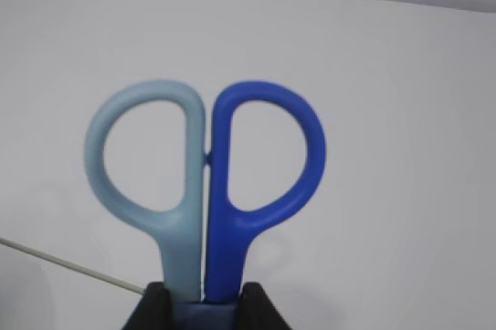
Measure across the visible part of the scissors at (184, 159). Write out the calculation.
Real size ≈ 4.8 cm
Edge pixels: (106, 102), (274, 225)
Apparent size = √((274 - 106)² + (225 - 102)²) = 208 px
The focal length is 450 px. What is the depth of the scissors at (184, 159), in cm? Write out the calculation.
Depth = focal length · real size / apparent size = 450 · 4.8 / 208 = 10.4 cm
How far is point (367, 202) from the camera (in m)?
0.36
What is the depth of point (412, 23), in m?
0.58
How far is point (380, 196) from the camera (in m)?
0.36
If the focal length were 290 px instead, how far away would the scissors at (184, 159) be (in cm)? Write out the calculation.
Depth = focal length · real size / apparent size = 290 · 4.8 / 208 = 6.7 cm
